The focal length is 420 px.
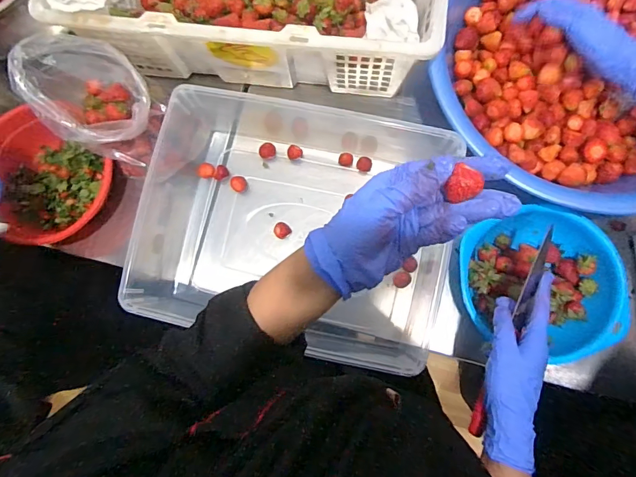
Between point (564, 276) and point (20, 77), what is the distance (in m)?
0.677

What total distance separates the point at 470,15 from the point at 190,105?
1.274 feet

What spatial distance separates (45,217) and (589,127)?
2.463 ft

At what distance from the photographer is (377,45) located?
465 millimetres

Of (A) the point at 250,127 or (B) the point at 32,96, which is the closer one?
(B) the point at 32,96

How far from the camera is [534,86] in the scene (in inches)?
21.45

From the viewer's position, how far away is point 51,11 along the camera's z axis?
48.5 cm

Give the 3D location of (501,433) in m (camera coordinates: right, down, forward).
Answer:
(0.167, 0.178, 0.385)

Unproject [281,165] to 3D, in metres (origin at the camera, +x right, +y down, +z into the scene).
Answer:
(-0.053, -0.106, 0.613)

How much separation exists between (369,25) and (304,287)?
1.167 ft

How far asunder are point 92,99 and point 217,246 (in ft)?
0.815

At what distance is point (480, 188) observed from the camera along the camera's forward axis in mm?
268

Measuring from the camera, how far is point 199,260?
60.8 cm

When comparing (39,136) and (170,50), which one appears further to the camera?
(39,136)

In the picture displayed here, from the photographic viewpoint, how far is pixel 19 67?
453 mm

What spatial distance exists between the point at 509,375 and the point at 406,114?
0.399 metres

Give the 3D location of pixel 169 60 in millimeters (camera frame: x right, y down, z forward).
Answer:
(-204, -245, 580)

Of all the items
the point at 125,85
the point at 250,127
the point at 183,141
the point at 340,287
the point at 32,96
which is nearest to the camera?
the point at 340,287

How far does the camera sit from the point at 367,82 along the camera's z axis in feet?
1.857

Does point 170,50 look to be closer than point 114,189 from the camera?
Yes

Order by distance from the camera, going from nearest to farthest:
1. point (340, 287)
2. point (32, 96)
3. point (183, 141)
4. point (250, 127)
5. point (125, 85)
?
point (340, 287)
point (32, 96)
point (125, 85)
point (183, 141)
point (250, 127)

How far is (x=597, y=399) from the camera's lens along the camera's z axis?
595mm

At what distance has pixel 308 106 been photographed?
603 mm
